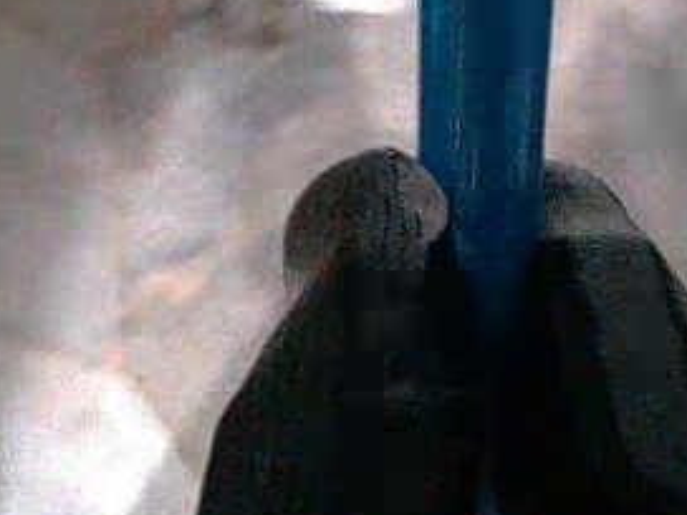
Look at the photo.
(1) How far off is point <675, 49> from whoever took this picture?
A: 71.1 cm B: 16.9 cm C: 146.1 cm D: 34.7 cm
Solution: A
(2) How far is it from point <82, 236> over to point <455, 170>?
A: 178.0 cm B: 110.6 cm C: 286.6 cm D: 68.7 cm
Solution: D
(3) Length of the straight line joining point <524, 87> and point <127, 18>?
A: 74.1 cm B: 42.8 cm
Solution: A
(4) Where along the depth axis is point <127, 18>, counting from the camera?
A: 77.4 cm B: 126.3 cm
Solution: A
(5) Let me know the depth of point <82, 236>.
A: 73.7 cm B: 144.4 cm
Solution: A
